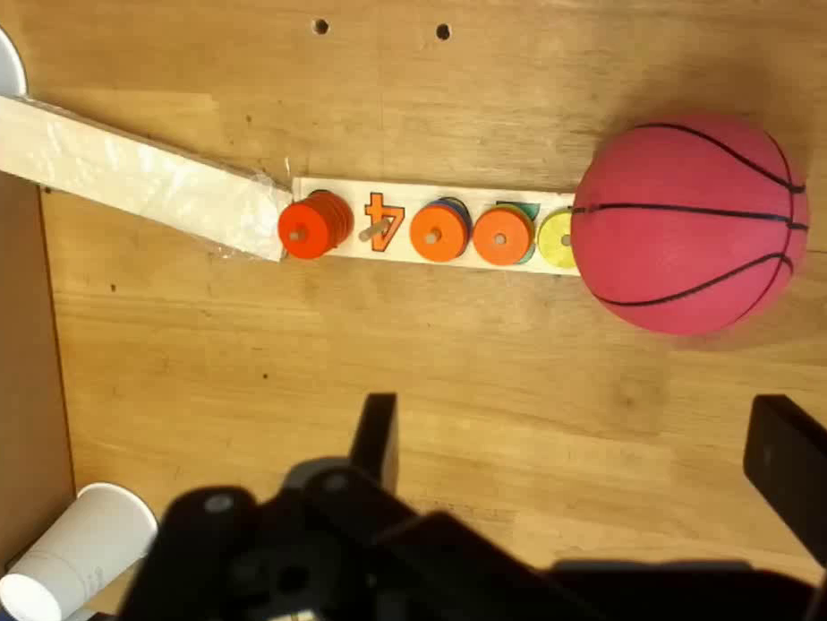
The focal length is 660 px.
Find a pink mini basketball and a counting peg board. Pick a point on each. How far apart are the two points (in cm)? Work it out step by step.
Pink mini basketball: pixel (688, 213), depth ≈ 30.0 cm
Counting peg board: pixel (382, 200), depth ≈ 43.9 cm
Gap in the image plane ≈ 15.8 cm
Depth gap = 43.9 - 30.0 = 13.9 cm
Straight-line distance = √(gap in the image plane² + depth gap²) = √(15.8² + 13.9²) = 21.0 cm
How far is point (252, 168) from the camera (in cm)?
46.4
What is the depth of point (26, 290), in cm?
51.9
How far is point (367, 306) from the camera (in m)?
0.49
